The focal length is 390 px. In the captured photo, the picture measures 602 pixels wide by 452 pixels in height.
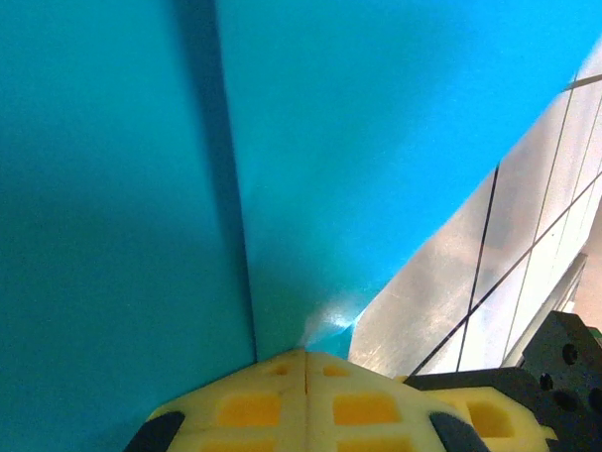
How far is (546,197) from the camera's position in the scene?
25.2 centimetres

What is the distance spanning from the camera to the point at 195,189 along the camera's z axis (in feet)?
0.201

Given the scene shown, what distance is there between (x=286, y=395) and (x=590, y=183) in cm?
41.6

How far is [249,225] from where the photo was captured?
2.78 inches

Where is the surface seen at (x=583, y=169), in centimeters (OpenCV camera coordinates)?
(23.1, -4.7, 32.1)

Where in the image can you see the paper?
[396, 126]

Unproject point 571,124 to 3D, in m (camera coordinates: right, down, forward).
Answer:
(0.168, -0.063, 0.244)

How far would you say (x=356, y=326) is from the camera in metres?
0.112

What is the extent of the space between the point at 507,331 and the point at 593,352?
6.84 inches

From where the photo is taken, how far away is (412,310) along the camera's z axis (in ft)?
0.458

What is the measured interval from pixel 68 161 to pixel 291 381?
0.174ft

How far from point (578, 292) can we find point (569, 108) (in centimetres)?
45.5

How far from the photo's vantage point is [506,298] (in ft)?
0.811

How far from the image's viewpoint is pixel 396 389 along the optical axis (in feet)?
0.234

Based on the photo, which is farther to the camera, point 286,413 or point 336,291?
point 336,291

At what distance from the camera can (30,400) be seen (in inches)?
2.04

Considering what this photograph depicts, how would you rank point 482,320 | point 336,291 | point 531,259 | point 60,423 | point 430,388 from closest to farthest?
1. point 60,423
2. point 336,291
3. point 430,388
4. point 482,320
5. point 531,259

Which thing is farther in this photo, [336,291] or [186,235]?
[336,291]
